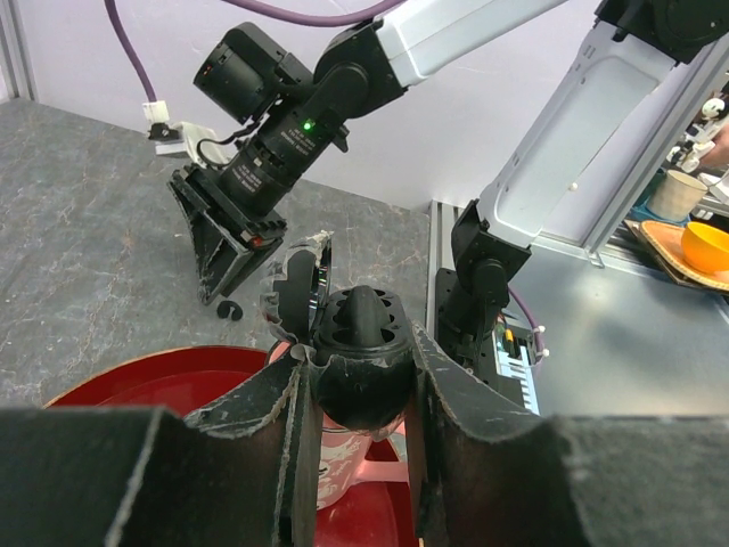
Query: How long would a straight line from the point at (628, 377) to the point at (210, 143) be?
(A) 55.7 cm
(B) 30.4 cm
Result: A
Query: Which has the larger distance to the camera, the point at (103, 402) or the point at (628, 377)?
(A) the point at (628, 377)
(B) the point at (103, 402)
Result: A
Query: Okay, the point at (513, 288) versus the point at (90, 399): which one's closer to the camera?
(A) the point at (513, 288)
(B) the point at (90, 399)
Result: B
